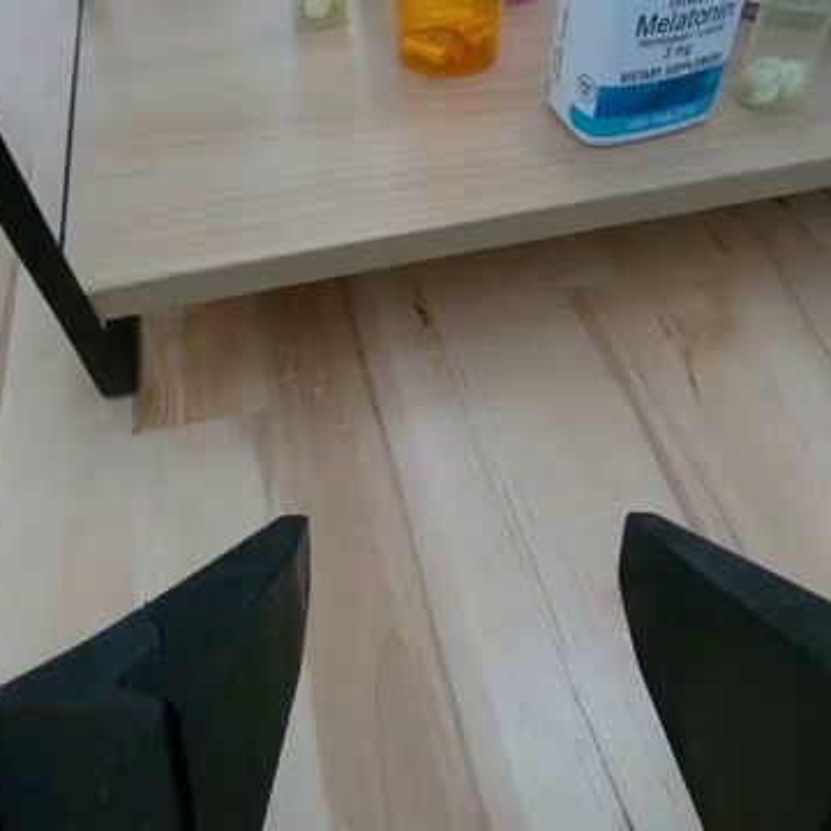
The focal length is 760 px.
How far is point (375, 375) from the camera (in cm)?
25.3
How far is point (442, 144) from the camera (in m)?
0.253
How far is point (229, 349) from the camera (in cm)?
26.2
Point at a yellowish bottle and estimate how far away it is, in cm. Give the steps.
Pixel: (444, 42)
Opposite edges: (400, 38), (497, 38)
Span in the image = 497 - 400 = 97 px
Actual span: about 3.5 cm
Depth = focal length * actual span / span in the image = 760 * 3.5 / 97 = 27.4 cm
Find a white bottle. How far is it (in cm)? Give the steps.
Pixel: (638, 56)
Opposite edges: (550, 72), (721, 72)
Span in the image = 721 - 550 = 171 px
Actual span: about 5.1 cm
Depth = focal length * actual span / span in the image = 760 * 5.1 / 171 = 22.7 cm
